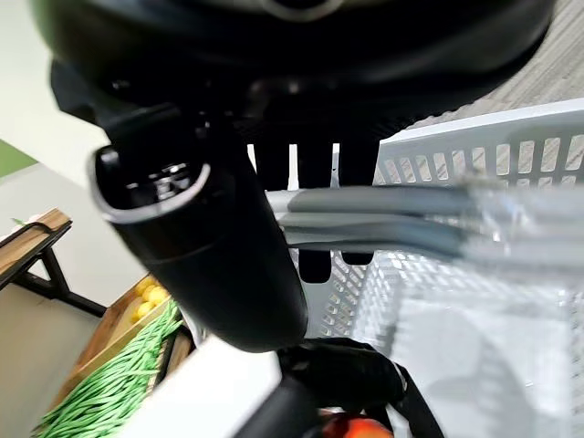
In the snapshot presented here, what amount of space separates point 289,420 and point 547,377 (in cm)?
31.2

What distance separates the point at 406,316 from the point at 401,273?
0.057m

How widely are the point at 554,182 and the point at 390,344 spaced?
0.239 metres

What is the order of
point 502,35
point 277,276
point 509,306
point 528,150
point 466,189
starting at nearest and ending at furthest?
point 502,35 → point 277,276 → point 466,189 → point 528,150 → point 509,306

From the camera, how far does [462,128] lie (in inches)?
9.30

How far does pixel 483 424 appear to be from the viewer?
0.271m

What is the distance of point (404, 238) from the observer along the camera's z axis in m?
0.098

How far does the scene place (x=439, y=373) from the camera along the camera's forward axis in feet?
1.014

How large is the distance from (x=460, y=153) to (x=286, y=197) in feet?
0.714

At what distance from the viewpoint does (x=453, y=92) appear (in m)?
0.055

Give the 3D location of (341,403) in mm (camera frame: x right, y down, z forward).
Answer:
(21, 74, 116)

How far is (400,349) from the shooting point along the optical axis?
1.109ft

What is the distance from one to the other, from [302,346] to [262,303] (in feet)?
0.190

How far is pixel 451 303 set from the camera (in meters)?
0.339

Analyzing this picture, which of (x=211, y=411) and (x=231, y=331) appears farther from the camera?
(x=211, y=411)

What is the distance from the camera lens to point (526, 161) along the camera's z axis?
0.232 metres

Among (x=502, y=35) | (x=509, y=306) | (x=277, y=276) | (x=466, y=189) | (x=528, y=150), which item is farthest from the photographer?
(x=509, y=306)

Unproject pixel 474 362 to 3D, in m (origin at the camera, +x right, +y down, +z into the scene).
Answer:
(0.201, 0.148, 0.300)

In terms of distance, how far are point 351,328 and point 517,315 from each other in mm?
185

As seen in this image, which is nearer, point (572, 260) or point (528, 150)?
point (572, 260)

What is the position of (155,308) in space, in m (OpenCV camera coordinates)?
(-0.355, 0.211, 0.717)

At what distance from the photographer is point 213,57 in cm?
4.6

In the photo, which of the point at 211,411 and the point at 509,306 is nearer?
the point at 211,411
